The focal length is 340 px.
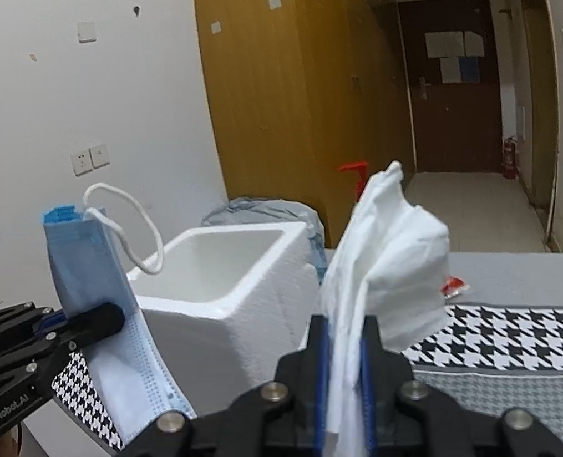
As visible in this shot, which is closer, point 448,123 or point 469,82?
point 469,82

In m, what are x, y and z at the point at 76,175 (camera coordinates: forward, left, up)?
(1.125, 0.799, 0.202)

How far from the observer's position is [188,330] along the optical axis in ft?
0.820

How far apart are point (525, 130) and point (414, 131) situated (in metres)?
1.367

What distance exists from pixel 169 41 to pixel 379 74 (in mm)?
1684

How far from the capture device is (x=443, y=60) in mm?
3069

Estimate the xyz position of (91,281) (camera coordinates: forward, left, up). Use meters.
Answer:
(0.164, 0.105, -0.027)

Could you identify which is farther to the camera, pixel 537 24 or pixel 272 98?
pixel 537 24

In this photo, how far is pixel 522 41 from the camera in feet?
6.502

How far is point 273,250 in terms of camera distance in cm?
31.7

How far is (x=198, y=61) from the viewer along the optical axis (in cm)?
161.6

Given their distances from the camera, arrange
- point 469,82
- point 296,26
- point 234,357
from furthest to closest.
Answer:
point 469,82 → point 296,26 → point 234,357

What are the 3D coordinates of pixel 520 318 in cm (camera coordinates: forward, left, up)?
(34.7, -30.3, -11.7)

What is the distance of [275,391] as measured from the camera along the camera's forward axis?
7.7cm

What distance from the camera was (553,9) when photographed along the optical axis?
1.097 metres

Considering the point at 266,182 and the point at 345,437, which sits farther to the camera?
the point at 266,182

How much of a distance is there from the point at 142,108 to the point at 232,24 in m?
0.603

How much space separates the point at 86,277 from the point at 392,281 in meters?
0.154

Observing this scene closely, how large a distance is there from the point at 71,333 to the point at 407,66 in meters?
3.948

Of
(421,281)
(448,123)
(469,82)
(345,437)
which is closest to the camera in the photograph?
(345,437)

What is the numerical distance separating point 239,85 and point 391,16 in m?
2.289

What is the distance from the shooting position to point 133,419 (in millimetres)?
132

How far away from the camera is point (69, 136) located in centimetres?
108.1
